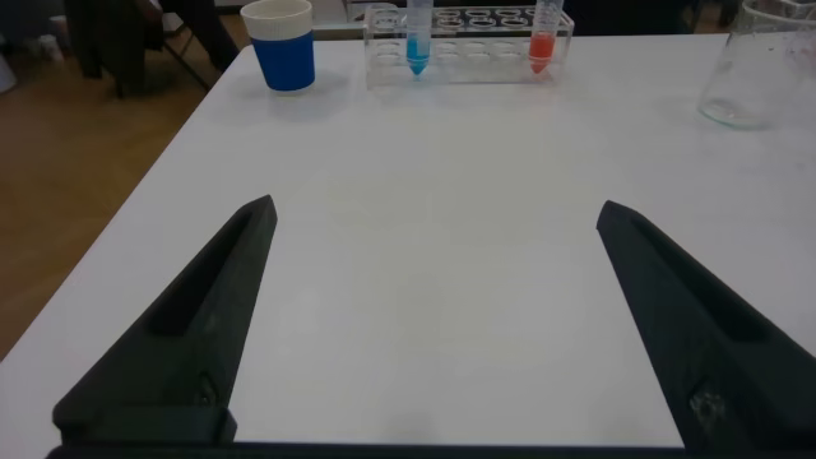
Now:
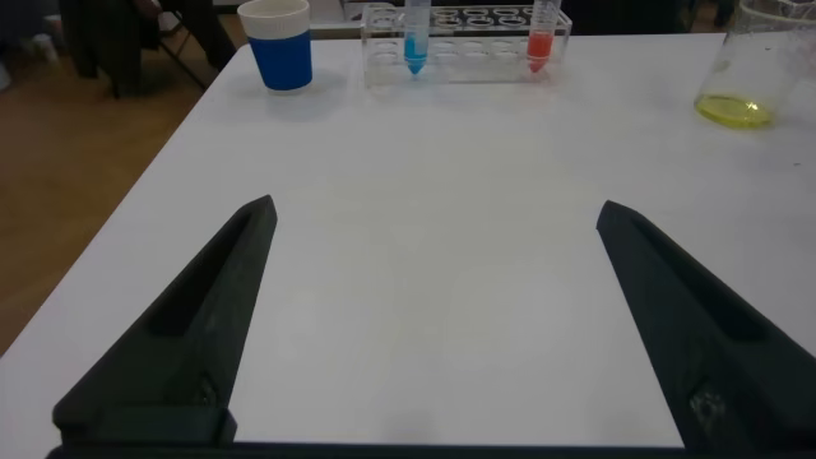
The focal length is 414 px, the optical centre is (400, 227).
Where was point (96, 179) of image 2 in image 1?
[100, 179]
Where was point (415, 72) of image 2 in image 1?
[417, 72]
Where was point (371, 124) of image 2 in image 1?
[373, 125]
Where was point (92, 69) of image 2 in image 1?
[96, 69]
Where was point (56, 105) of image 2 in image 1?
[61, 105]
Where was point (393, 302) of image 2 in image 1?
[394, 303]
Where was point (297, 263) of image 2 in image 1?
[299, 263]
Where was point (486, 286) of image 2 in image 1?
[487, 287]
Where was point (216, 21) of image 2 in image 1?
[218, 22]
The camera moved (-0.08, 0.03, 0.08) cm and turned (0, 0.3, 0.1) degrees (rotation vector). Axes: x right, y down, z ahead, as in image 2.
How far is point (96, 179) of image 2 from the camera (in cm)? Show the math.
In image 1: (100, 179)
Lens distortion: small
With the camera's turn undone = (100, 179) rotated by (0, -0.3, -0.1) degrees = (97, 179)
Shift in x = 97 - 96 = 1 px, too small to triangulate
Depth: about 157.8 cm
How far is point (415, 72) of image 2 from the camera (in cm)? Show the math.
In image 1: (417, 72)
Lens distortion: small
With the camera's turn undone = (417, 72) rotated by (0, -0.3, -0.1) degrees = (415, 72)
Shift in x = 415 - 415 = 0 px, too small to triangulate
Depth: about 49.8 cm
